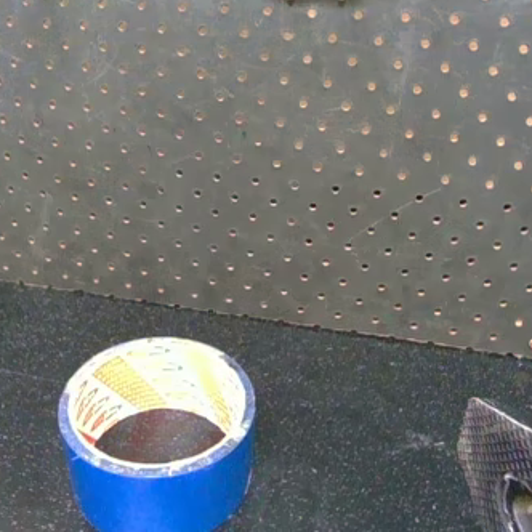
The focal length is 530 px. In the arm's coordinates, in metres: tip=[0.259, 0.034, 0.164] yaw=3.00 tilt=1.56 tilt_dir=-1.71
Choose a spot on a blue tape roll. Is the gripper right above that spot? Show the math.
Blue tape roll: pixel (159, 433)
Where the gripper would land: below the image
Error right in the image ≈ -0.032 m
Error up in the image ≈ 0.132 m
Image right, in the arm's axes = (cos(yaw), sin(yaw)) = (cos(3.00), sin(3.00)) = (-0.990, 0.141)
Image up, in the arm's axes = (-sin(yaw), cos(yaw)) = (-0.141, -0.990)
Move = error right × image right + error up × image up = -0.032 × (-0.990, 0.141) + 0.132 × (-0.141, -0.990) = (0.013, -0.135) m
New position = tip + move = (0.259, 0.034) + (0.013, -0.135) = (0.272, -0.101) m
Length of the move = √(0.013² + (-0.135)²) = 0.136 m
Lined up (within 0.02 m)? 0.136 ≥ 0.02, so no
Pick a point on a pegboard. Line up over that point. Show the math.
Pegboard: pixel (433, 164)
Where the gripper would land: below the image
Error right in the image ≈ 0.123 m
Error up in the image ≈ 0.228 m
Image right, in the arm's axes = (cos(yaw), sin(yaw)) = (cos(3.00), sin(3.00)) = (-0.990, 0.141)
Image up, in the arm's axes = (-sin(yaw), cos(yaw)) = (-0.141, -0.990)
Move = error right × image right + error up × image up = 0.123 × (-0.990, 0.141) + 0.228 × (-0.141, -0.990) = (-0.154, -0.208) m
New position = tip + move = (0.259, 0.034) + (-0.154, -0.208) = (0.105, -0.174) m
Length of the move = √((-0.154)² + (-0.208)²) = 0.259 m
Lined up before moving (within 0.02 m)? 0.259 ≥ 0.02, so no
